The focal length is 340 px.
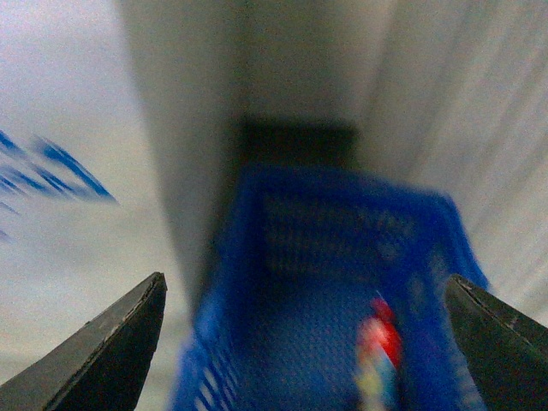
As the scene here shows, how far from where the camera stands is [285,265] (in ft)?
2.12

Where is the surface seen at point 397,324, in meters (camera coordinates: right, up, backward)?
(0.208, -0.193, -0.572)

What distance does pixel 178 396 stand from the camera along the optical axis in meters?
0.30

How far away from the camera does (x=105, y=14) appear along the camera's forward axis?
0.17 metres

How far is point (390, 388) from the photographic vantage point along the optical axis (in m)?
0.49

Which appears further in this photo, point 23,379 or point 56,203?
point 56,203

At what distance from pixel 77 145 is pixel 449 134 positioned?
0.50 m

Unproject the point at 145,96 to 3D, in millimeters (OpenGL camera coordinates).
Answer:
(-81, 72, -214)

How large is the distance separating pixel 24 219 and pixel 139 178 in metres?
0.11

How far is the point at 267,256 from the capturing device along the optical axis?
635 millimetres

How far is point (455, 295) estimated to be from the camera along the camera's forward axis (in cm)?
9.4

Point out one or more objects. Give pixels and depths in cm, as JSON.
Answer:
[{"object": "drink", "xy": [379, 356], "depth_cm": 51.6}, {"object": "blue basket", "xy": [300, 326], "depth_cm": 59.6}, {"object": "white wall", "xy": [479, 128], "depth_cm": 45.6}]

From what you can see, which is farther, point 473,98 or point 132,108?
point 473,98

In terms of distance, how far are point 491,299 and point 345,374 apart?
520 millimetres

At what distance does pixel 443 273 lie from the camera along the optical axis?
0.44 m

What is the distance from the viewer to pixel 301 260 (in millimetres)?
637

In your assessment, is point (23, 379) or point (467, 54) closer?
point (23, 379)

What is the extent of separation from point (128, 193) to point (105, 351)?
20.8 cm
